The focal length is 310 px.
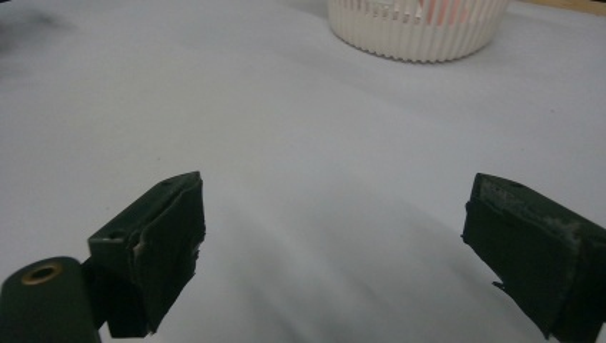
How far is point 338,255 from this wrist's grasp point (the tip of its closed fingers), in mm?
44

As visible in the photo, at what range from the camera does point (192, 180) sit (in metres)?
0.085

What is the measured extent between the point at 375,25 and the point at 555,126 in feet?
0.463

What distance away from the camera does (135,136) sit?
0.693ft

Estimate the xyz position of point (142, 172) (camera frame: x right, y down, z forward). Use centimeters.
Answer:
(-9.7, 0.1, 18.7)

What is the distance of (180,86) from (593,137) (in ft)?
0.928

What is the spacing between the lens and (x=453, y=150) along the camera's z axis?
18.2 cm

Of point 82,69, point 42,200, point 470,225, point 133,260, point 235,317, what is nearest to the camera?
point 133,260

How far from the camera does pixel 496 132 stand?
0.622 feet

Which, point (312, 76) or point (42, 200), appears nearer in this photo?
point (42, 200)

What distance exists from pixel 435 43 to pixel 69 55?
33.9cm

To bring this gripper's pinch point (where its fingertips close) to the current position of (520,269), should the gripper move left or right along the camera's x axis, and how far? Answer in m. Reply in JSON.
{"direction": "right", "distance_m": 0.043}

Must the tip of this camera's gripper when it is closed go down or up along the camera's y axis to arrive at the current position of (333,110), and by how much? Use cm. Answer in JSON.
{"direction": "up", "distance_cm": 4.8}

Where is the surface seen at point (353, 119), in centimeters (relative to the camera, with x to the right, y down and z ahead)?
(3.4, -3.5, 20.8)

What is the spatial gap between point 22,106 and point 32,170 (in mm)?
90

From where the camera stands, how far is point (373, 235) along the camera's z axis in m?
0.148

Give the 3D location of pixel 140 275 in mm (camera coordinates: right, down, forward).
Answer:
(-32, 21, 61)

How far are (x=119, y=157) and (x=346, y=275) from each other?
160mm

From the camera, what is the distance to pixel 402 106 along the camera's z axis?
214 millimetres

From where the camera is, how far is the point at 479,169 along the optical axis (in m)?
0.171

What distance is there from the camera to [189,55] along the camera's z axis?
0.945 ft

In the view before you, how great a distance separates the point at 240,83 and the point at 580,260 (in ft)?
0.760

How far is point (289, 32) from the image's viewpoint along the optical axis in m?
0.307

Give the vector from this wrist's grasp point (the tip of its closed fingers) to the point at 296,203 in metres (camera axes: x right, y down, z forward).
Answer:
(-0.012, 0.011, 0.052)

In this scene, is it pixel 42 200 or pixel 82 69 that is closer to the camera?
pixel 42 200

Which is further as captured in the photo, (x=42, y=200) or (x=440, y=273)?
(x=42, y=200)

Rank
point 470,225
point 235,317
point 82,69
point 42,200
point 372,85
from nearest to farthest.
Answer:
point 470,225
point 235,317
point 42,200
point 372,85
point 82,69
